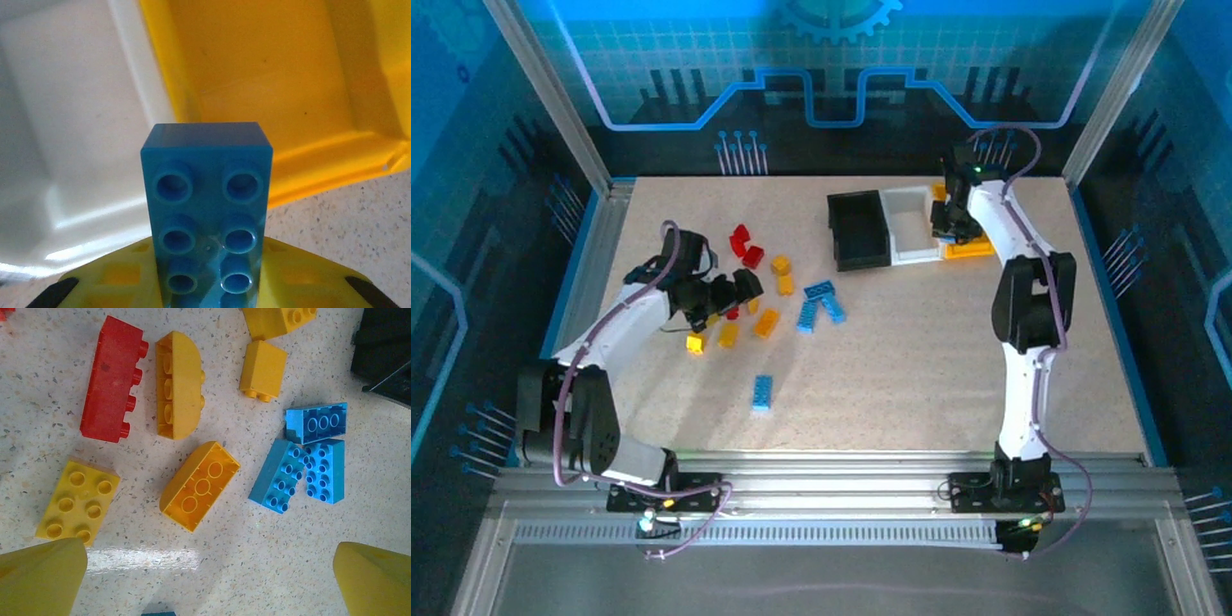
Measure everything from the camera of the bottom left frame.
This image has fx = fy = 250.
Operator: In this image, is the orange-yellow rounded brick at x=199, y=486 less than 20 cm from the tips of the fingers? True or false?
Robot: True.
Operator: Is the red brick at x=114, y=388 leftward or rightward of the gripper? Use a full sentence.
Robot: Relative to my fingers, the red brick at x=114, y=388 is on my left.
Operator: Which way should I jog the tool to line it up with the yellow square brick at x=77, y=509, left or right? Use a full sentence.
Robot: The yellow square brick at x=77, y=509 is positioned to the gripper's left.
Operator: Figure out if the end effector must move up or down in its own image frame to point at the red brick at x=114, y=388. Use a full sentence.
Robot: To aim directly at the red brick at x=114, y=388, the end effector must shift, in its own camera frame, up.
